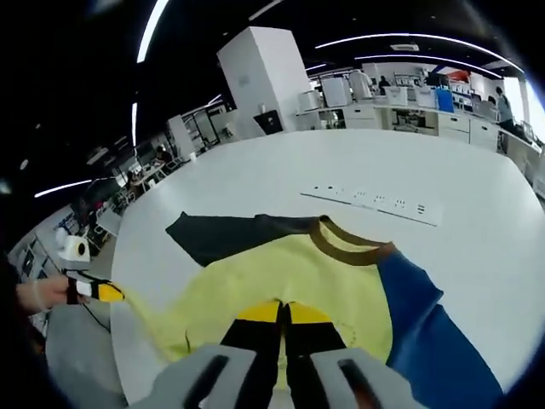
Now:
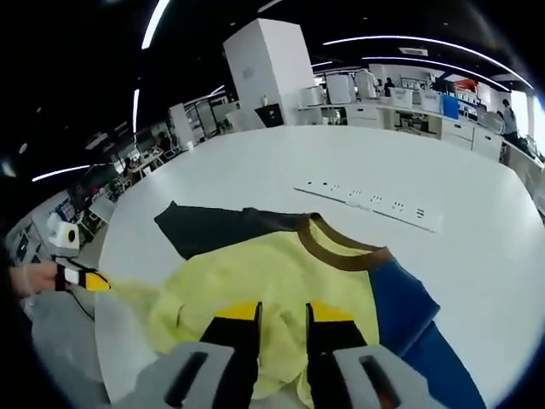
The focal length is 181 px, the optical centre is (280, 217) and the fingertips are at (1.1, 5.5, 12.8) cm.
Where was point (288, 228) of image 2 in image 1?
[300, 231]
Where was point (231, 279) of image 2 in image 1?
[248, 282]
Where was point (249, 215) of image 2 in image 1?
[262, 221]
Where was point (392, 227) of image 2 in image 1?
[396, 223]
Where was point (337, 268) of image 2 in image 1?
[349, 264]
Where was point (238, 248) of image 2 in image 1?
[254, 252]
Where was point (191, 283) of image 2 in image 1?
[208, 289]
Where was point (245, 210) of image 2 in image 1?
[257, 217]
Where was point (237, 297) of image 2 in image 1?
[256, 299]
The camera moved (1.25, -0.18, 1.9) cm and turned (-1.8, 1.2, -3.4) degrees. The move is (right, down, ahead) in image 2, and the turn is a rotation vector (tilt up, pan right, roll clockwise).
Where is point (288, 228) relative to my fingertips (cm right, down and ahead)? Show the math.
Match in image 1: (300, 231)
Lens distortion: small
Corrected for the turn = (300, 231) rotated by (1.8, -1.2, 3.4) degrees = (295, 226)
Parallax in x = 295 - 288 = 7 px, too small to triangulate
Depth by eye ≈ 27.2 cm
Right of the camera = (x - centre x) * depth / focal length = (288 - 280) * 27.2 / 181 = 1.2 cm
Down from the camera = (y - centre y) * depth / focal length = (228 - 217) * 27.2 / 181 = 1.7 cm
From the fingertips = (right, down, depth) - fingertips = (1.2, 1.7, 27.2) - (1.1, 5.5, 12.8) = (0.1, -3.8, 14.4) cm
Between the fingers? no
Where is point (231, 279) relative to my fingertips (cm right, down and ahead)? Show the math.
Match in image 1: (248, 282)
Lens distortion: too large to triangulate
Depth by eye ≈ 22.3 cm
Right of the camera ≈ -6.6 cm
Down from the camera ≈ 8.1 cm
From the fingertips = (right, down, depth) - fingertips = (-6.6, 8.1, 22.3) - (1.1, 5.5, 12.8) = (-7.7, 2.6, 9.5) cm
Between the fingers? no
